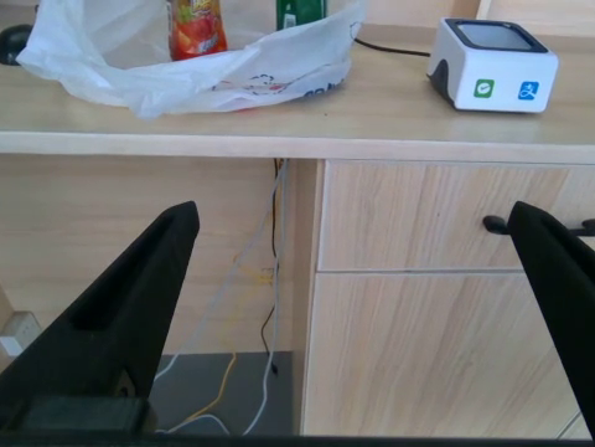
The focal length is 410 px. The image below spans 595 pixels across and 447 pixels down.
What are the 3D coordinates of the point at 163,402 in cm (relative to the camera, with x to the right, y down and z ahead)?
(-36.6, 49.4, 112.1)

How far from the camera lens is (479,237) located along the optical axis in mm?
409

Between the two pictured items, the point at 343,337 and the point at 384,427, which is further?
the point at 384,427

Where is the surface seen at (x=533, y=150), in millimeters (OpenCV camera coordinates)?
(208, -64, 341)

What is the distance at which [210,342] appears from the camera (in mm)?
1228

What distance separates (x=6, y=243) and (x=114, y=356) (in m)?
1.13

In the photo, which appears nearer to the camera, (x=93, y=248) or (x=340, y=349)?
(x=340, y=349)

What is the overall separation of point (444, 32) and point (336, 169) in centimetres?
20.8

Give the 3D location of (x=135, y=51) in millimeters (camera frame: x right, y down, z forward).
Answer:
(-180, -191, 467)

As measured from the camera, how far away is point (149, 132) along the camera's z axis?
33.8 centimetres

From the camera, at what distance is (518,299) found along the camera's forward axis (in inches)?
18.75

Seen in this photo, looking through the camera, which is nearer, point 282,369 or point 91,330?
point 91,330

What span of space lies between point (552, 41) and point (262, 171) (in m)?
0.56

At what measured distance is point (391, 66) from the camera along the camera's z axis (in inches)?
18.67

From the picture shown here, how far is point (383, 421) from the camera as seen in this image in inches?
24.90

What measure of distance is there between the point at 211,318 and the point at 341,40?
92.2cm

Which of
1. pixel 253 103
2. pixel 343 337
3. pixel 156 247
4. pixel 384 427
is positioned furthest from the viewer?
pixel 384 427

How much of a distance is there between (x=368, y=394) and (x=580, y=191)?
389 mm

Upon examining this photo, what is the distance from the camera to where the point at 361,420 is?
2.043 ft

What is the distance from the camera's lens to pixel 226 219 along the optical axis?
938 millimetres

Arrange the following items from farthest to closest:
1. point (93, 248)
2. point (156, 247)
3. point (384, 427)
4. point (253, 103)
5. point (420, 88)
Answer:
point (93, 248) > point (384, 427) > point (420, 88) > point (253, 103) > point (156, 247)

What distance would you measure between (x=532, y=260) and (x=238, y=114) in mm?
294

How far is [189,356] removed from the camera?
120.1 cm
